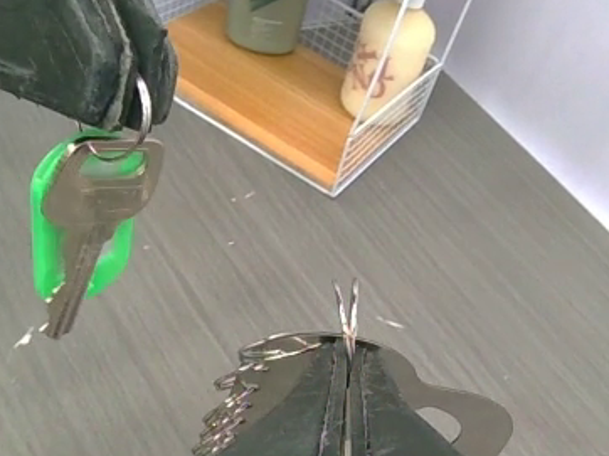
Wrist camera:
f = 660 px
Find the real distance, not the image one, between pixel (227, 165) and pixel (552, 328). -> About 35.5 cm.
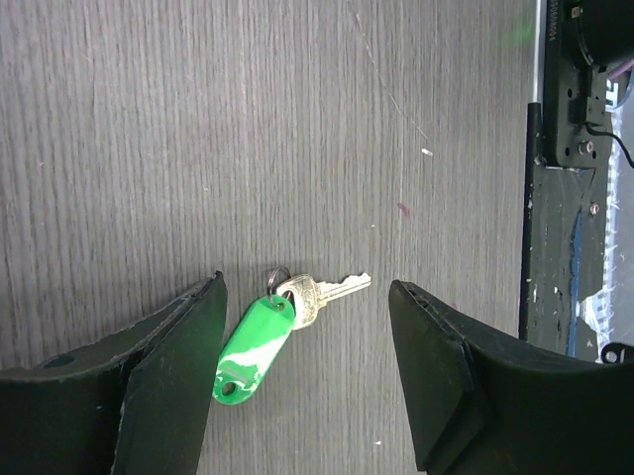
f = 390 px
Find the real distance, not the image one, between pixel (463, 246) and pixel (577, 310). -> About 15.3 cm.
